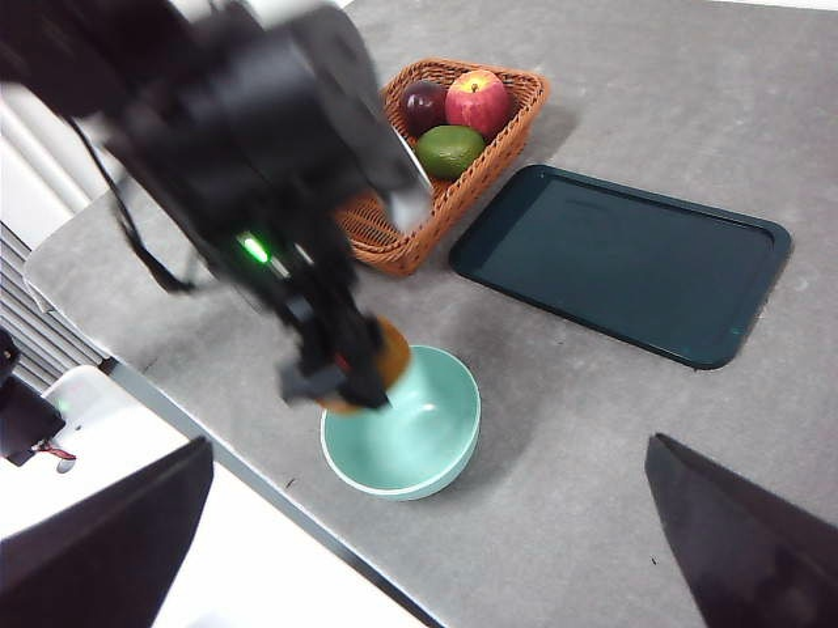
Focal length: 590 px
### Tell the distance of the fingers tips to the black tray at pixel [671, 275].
Distance is 44.0 centimeters.

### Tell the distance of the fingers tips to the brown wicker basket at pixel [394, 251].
Distance is 41.0 centimeters.

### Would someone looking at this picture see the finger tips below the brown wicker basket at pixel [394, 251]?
Yes.

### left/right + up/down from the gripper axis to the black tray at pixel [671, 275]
The sideways and vertical offset from the gripper's axis to the black tray at pixel [671, 275] is 20.6 centimeters right and 8.2 centimeters down.

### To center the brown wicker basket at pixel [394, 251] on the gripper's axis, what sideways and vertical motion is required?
It's 3.1 centimeters left and 6.7 centimeters down in the gripper's frame.

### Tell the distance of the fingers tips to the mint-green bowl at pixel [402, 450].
Distance is 34.7 centimeters.

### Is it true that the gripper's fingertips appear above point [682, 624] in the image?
Yes.

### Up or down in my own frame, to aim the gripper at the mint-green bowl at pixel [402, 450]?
For pointing at the mint-green bowl at pixel [402, 450], the required vertical shift in the gripper's own frame is down.

